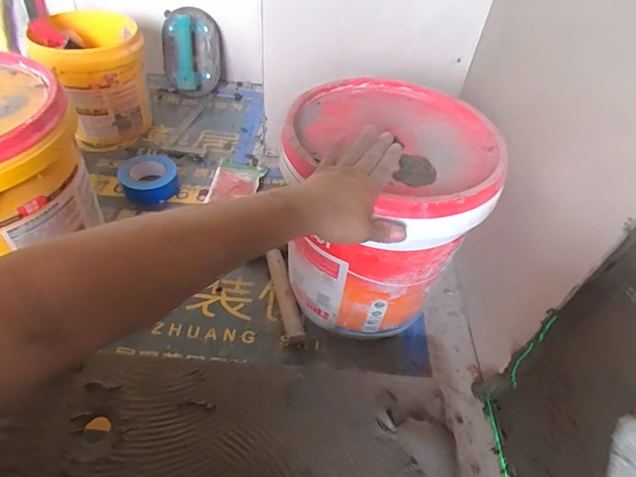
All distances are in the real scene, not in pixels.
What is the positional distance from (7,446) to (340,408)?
1.306 feet

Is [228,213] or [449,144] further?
[449,144]

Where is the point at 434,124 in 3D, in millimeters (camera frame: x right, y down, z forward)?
(176, -173, 628)

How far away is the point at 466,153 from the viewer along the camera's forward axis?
56.9 centimetres

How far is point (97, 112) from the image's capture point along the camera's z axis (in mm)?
954

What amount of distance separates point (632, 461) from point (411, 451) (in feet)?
1.260

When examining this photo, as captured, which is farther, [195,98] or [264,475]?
[195,98]

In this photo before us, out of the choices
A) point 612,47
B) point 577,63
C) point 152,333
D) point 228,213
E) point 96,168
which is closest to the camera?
point 228,213

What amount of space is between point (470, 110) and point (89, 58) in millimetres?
759

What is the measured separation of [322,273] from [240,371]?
0.607 feet

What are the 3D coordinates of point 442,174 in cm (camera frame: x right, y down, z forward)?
(16.4, -8.5, 54.7)

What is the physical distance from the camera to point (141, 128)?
3.520 feet

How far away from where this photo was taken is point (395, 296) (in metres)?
0.636

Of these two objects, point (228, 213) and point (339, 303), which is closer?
point (228, 213)

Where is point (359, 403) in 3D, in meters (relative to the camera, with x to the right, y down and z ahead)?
(0.056, 0.218, 0.549)

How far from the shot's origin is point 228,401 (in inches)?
21.39

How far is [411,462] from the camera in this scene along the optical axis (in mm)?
525

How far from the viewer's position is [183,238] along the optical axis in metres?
0.316

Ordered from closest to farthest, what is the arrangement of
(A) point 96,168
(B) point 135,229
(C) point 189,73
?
1. (B) point 135,229
2. (A) point 96,168
3. (C) point 189,73

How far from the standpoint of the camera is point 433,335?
0.769 m

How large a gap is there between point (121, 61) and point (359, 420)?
2.835 feet

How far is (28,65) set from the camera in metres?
0.598

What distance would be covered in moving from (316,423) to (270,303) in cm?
27.3
